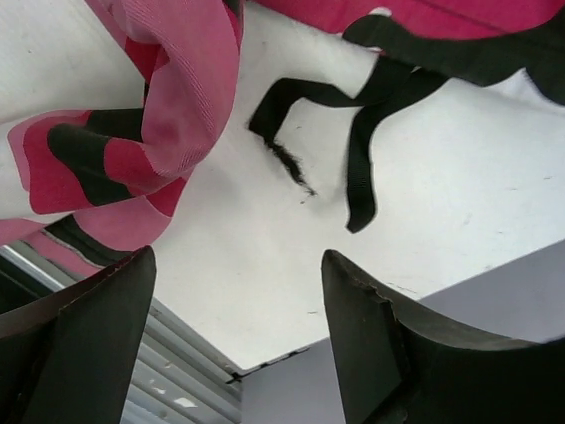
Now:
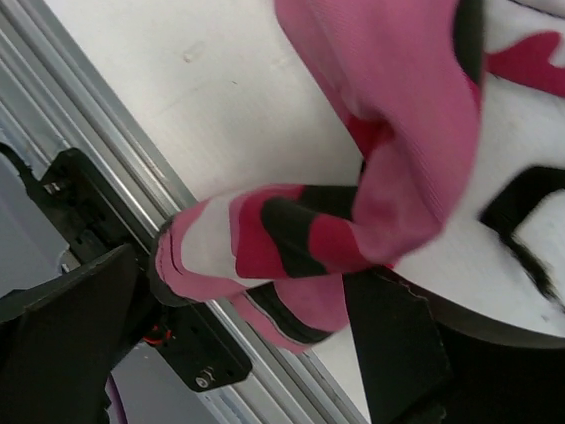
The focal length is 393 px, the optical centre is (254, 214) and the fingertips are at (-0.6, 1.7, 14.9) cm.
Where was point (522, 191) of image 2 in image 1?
[275, 101]
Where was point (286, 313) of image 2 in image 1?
[91, 242]
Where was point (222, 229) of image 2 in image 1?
[6, 164]
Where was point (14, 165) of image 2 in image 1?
out of view
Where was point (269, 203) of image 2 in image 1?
[55, 132]
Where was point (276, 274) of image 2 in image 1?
[78, 204]
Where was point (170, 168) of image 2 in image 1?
out of view
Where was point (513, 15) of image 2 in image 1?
out of view
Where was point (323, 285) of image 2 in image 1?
[126, 208]
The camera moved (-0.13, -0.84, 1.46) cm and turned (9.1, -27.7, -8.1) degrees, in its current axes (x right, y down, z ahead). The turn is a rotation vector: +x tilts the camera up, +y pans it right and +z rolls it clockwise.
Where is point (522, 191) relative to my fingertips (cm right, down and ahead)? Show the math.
Match in image 1: (275, 101)
Lens distortion: small, but the shift is too small to rely on once the turn is undone
Depth by eye ≈ 15.2 cm
Right of the camera = (x - centre x) × depth / focal length = (522 - 254) × 15.2 / 393 = 10.4 cm
Down from the camera = (y - centre y) × depth / focal length = (191 - 214) × 15.2 / 393 = -0.9 cm
Offset = (right, down, depth) - fingertips = (10.4, -0.9, 15.2) - (-0.6, 1.7, 14.9) = (11.0, -2.6, 0.3) cm
Between the fingers? no
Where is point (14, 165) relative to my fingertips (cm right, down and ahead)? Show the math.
Match in image 1: out of view, so can't triangulate
Depth by eye ≈ 28.0 cm
Right of the camera ≈ -17.3 cm
Down from the camera ≈ -3.5 cm
Offset = (right, down, depth) - fingertips = (-17.3, -3.5, 28.0) - (-0.6, 1.7, 14.9) = (-16.7, -5.2, 13.1) cm
Between the fingers? no
